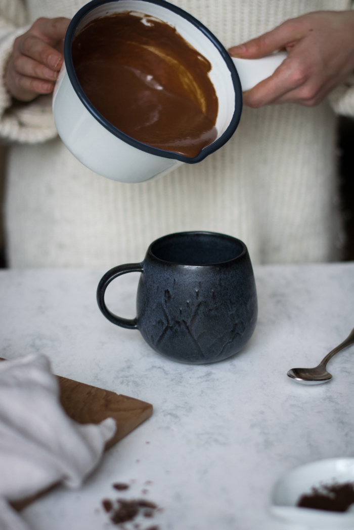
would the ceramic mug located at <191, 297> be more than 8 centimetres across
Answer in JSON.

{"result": true}

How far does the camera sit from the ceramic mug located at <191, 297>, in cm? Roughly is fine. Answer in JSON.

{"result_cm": 53}

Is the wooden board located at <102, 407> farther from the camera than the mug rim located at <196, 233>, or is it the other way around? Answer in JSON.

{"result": "mug rim"}

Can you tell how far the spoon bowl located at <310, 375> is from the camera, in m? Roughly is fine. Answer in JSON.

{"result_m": 0.54}

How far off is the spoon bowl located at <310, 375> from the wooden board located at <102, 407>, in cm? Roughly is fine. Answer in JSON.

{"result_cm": 16}

